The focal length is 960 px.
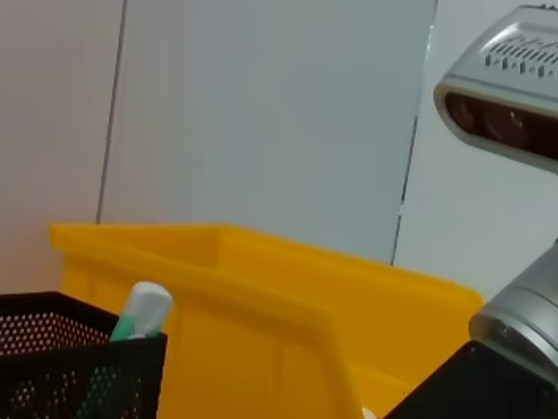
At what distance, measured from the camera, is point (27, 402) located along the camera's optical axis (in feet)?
1.055

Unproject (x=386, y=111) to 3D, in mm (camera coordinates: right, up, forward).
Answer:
(96, 88, 857)

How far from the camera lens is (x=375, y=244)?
2.912 feet

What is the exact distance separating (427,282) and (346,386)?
0.144 metres

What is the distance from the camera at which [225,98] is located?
26.09 inches

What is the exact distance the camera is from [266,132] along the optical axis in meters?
0.709

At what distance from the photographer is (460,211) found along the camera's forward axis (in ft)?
2.926

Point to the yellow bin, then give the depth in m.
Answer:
(277,313), 0.418 m

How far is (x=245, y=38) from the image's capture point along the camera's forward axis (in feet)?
2.195

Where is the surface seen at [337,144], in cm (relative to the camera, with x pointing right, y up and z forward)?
(4.8, 5.4, 79.6)

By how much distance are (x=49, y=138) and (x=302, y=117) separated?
0.251m

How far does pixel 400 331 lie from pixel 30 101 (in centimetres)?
23.5

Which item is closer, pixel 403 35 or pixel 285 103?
pixel 285 103

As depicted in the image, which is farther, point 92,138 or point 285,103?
point 285,103

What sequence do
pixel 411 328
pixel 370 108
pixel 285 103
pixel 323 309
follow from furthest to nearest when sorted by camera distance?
pixel 370 108
pixel 285 103
pixel 411 328
pixel 323 309

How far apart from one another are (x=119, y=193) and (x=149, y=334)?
250 millimetres

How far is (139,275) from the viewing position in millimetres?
470

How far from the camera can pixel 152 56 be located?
1.958 feet
